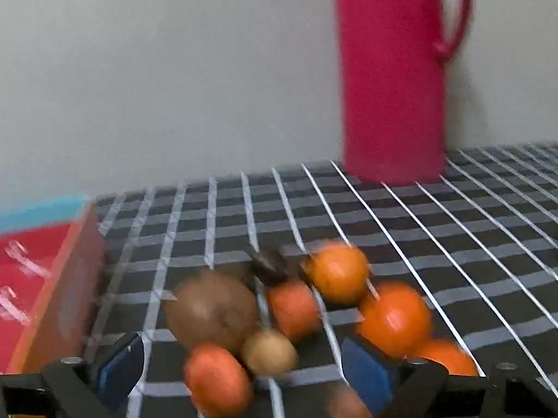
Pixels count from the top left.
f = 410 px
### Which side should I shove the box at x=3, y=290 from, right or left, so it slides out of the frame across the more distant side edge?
left

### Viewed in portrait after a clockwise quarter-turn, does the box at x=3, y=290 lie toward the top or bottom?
top

